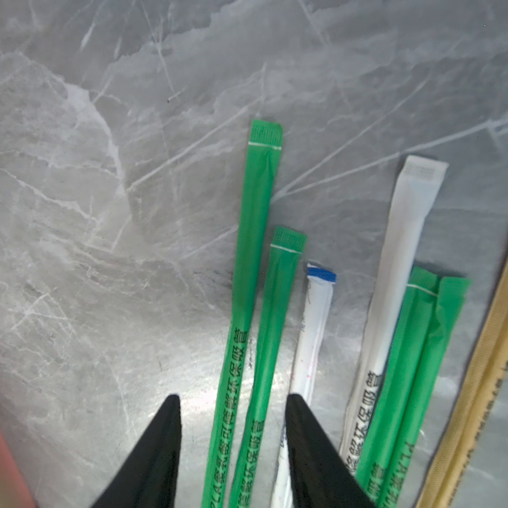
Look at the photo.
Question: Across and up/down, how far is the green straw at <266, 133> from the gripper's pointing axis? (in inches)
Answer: Right: 0.5 inches / up: 3.0 inches

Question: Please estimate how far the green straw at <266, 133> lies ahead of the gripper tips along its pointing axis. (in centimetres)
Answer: 6.0 centimetres

